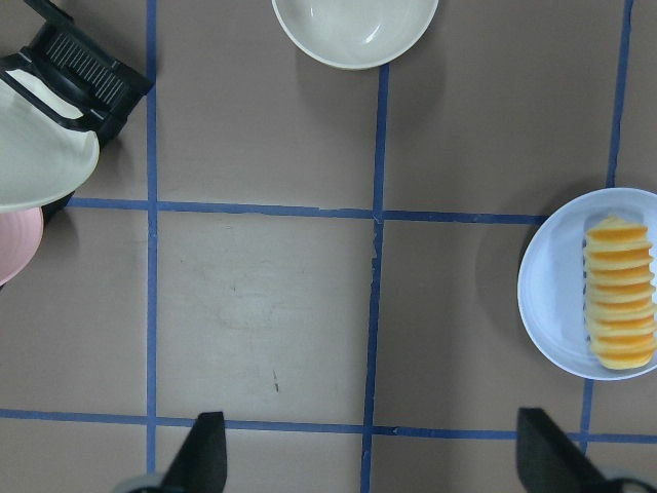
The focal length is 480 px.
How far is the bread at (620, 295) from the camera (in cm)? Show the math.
True size ≈ 15.4 cm
Edge pixels: (619, 218), (622, 369)
Size in pixels = √((622 - 619)² + (369 - 218)²) = 151 px
Distance = focal length · true size / size in pixels = 480 · 15.4 / 151 = 49.0 cm
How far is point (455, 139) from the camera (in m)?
0.50
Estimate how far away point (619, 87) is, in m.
0.49
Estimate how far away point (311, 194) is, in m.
0.50
